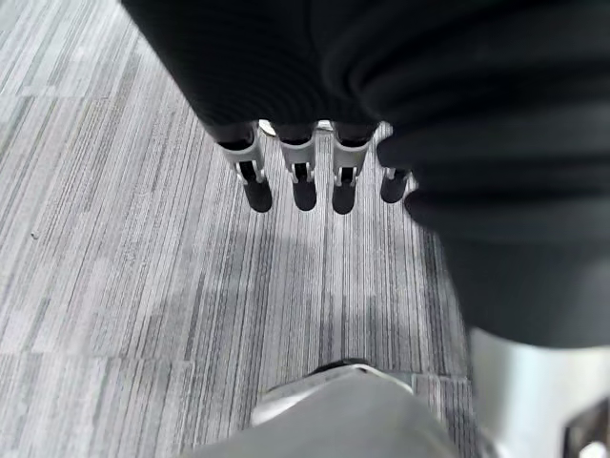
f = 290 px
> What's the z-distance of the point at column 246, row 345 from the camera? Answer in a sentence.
The camera is 472 mm from the point at column 246, row 345.
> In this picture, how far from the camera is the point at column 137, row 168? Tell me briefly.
Approximately 584 mm.
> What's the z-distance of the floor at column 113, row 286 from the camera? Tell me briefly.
505 mm, roughly.
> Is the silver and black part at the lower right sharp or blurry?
Blurry
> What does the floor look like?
The floor is covered in grey carpet with a pattern of thin light and dark stripes.
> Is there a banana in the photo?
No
